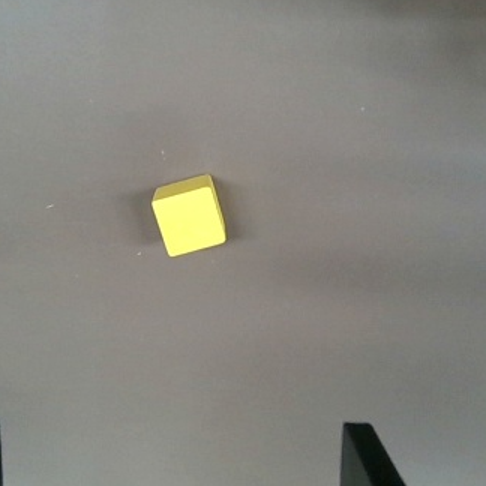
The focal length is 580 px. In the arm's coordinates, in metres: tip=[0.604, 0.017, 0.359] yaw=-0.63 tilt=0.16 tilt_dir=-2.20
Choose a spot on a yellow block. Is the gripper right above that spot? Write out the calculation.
Yellow block: pixel (186, 207)
Spot straight below the gripper: (197, 193)
Error right in the picture ≈ -0.009 m
Error up in the picture ≈ -0.011 m
Picture right, in the arm's axes = (cos(yaw), sin(yaw)) = (cos(-0.63), sin(-0.63)) = (0.808, -0.589)
Picture up, in the arm's axes = (-sin(yaw), cos(yaw)) = (0.589, 0.808)
Move = error right × picture right + error up × picture up = -0.009 × (0.808, -0.589) + (-0.011) × (0.589, 0.808) = (-0.014, -0.004) m
New position = tip + move = (0.604, 0.017) + (-0.014, -0.004) = (0.590, 0.013) m
Length of the move = √((-0.014)² + (-0.004)²) = 0.015 m
Lined up (within 0.02 m)? 0.015 < 0.02, so yes
